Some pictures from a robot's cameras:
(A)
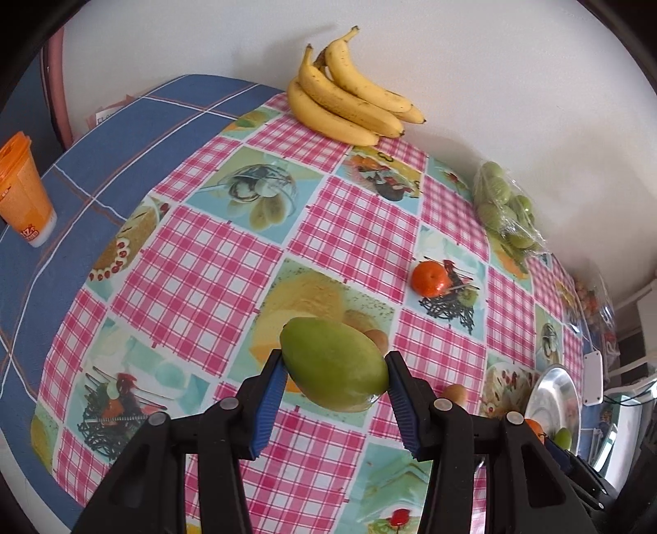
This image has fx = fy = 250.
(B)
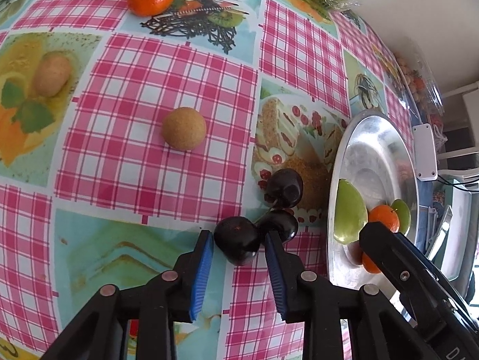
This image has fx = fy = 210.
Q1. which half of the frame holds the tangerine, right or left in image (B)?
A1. Right

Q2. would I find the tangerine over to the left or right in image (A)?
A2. Right

